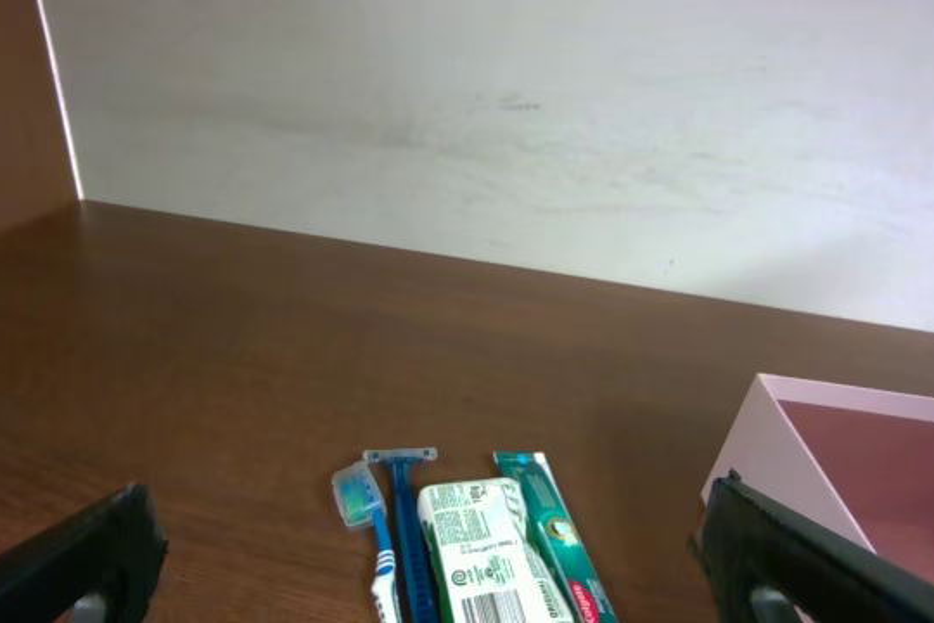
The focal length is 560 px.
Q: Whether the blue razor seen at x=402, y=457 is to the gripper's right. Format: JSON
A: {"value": false}
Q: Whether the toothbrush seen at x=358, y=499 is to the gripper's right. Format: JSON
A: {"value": false}
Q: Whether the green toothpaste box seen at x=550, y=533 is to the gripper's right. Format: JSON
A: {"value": true}
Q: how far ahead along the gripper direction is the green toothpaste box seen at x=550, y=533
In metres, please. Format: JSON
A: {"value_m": 0.142}
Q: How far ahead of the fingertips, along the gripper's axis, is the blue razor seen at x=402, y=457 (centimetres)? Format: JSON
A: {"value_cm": 20.1}
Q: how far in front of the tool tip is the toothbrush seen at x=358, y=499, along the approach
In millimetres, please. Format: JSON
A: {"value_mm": 164}
